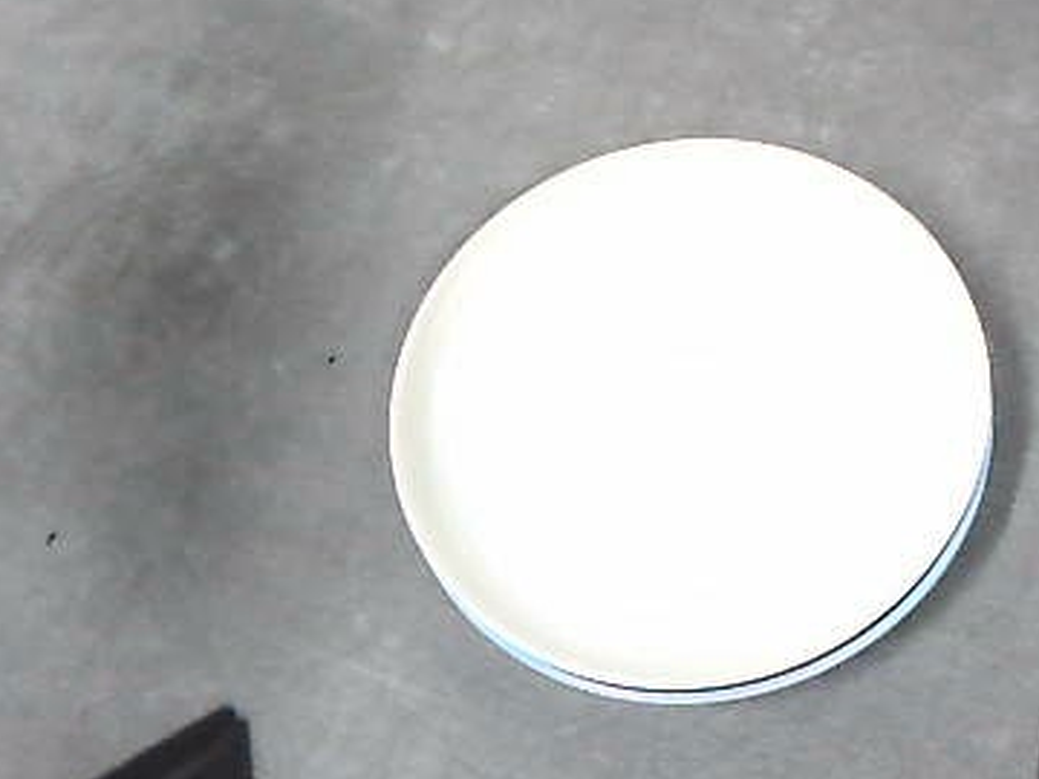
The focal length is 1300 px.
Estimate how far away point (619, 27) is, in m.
0.57
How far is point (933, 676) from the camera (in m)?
0.41
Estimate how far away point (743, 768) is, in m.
0.41
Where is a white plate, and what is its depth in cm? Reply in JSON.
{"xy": [691, 388], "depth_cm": 47.0}
